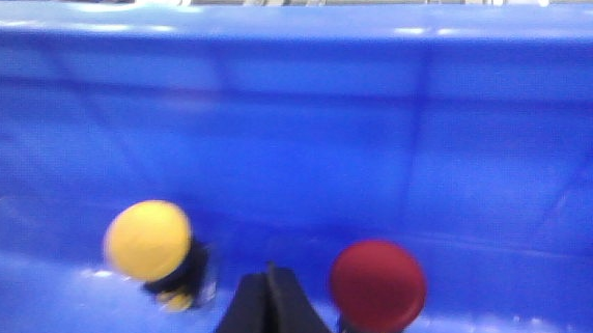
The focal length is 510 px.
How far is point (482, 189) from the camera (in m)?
0.228
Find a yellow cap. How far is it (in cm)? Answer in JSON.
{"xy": [147, 239], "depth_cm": 23.2}
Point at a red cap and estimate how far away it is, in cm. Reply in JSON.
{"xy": [377, 280], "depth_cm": 20.9}
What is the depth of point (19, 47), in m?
0.198
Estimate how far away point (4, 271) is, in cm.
31.9
